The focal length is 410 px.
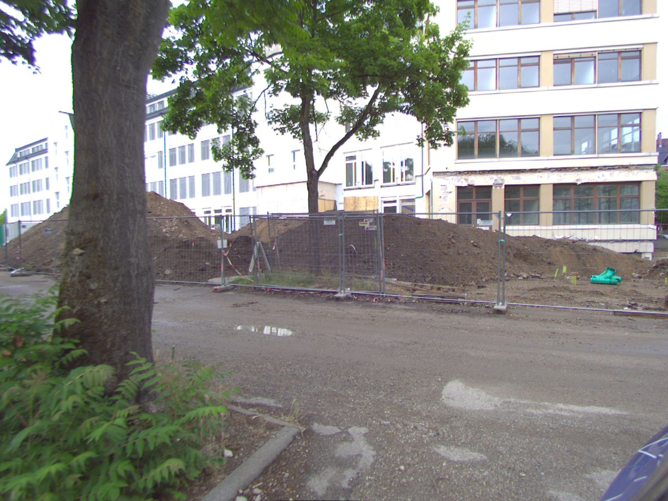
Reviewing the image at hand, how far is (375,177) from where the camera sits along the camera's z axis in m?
35.6

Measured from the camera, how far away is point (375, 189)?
3587 centimetres

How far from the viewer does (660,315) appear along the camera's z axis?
26.9ft

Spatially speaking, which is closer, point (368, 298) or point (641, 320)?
point (641, 320)

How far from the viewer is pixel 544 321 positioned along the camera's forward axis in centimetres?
760

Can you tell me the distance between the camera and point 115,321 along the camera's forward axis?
715cm

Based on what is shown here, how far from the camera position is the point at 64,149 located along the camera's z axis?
61353 mm

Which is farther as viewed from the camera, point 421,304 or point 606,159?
point 606,159

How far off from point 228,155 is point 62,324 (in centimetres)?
881

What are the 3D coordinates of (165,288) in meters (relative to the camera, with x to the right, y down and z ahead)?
(-4.67, 1.02, 11.31)

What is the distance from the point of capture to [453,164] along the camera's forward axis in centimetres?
2703

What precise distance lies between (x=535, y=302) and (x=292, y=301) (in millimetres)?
5456

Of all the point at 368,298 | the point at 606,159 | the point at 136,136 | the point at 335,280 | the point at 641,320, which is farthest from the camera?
the point at 606,159

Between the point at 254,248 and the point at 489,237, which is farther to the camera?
the point at 489,237

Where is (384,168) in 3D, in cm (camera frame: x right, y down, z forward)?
(517, -814, 4307)

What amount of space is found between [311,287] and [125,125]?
8.16m

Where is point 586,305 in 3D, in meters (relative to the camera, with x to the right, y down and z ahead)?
(5.47, 1.14, 9.22)

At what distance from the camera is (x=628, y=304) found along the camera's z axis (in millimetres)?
8867

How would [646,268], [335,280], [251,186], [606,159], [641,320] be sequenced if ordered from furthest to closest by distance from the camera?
[251,186], [606,159], [646,268], [335,280], [641,320]

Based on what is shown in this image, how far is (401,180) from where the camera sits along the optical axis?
34499 millimetres

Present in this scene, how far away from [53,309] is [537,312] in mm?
9745

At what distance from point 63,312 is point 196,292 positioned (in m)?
3.23

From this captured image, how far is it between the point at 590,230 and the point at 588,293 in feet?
60.8
